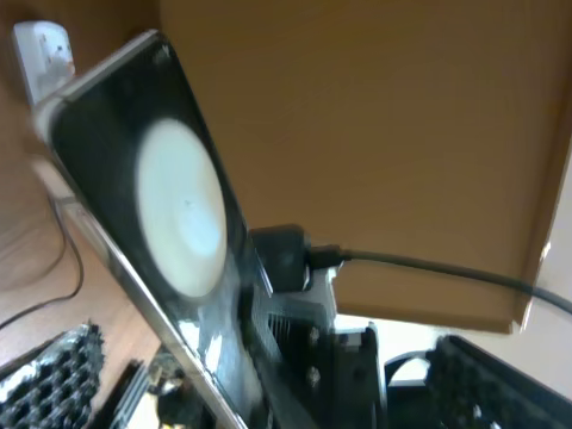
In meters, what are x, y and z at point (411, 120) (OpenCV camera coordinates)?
(0.246, -0.183, 0.765)

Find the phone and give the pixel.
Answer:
(155,215)

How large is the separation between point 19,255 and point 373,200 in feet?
2.13

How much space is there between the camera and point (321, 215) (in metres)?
0.88

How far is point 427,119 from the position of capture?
759 mm

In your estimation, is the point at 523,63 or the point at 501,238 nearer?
the point at 523,63

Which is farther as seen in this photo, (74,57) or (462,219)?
(462,219)

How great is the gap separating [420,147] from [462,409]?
2.464 ft

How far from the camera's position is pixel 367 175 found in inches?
32.46

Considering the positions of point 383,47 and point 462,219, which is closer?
point 383,47

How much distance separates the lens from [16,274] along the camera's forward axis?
417mm

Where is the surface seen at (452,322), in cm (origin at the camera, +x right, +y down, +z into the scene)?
(39.2, 25.5, 92.1)

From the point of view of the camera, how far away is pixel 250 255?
0.17 m

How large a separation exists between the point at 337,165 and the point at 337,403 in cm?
67.4

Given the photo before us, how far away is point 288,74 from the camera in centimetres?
77.9

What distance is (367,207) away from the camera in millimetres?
852

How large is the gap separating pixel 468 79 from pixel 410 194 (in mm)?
243

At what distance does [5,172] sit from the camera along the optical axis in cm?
40.2
